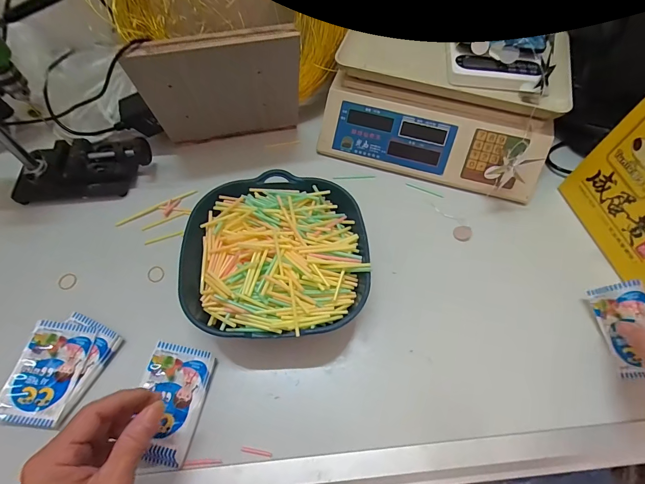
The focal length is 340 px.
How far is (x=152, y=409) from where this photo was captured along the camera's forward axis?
292 mm

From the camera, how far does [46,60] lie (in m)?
0.567

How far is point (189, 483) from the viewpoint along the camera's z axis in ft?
1.129

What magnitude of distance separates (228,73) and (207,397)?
39.3 cm

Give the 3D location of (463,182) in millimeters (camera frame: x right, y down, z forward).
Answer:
(213, -91, 517)

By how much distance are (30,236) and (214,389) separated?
367 millimetres

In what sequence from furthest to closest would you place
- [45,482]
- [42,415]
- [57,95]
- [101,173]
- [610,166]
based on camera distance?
[57,95], [101,173], [610,166], [42,415], [45,482]

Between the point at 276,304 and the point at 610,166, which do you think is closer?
the point at 276,304

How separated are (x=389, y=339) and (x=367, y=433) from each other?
0.341ft

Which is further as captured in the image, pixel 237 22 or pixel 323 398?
pixel 237 22

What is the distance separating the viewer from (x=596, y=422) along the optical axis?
14.73 inches

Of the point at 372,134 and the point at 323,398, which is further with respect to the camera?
the point at 372,134

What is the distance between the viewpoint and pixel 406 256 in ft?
1.548

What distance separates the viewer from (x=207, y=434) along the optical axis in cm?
36.0

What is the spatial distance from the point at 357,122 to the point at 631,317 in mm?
423

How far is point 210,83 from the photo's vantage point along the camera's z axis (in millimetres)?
447

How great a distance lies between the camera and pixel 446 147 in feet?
1.680

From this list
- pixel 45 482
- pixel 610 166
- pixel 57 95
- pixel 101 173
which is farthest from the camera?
pixel 57 95

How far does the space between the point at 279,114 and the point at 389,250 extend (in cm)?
26.9

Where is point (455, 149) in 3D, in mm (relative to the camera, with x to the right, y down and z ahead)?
(199, -138, 511)

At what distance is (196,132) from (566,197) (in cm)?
57.4

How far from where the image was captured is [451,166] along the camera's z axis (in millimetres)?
516

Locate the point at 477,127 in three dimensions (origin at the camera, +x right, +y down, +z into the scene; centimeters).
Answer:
(22.6, -16.6, 49.8)
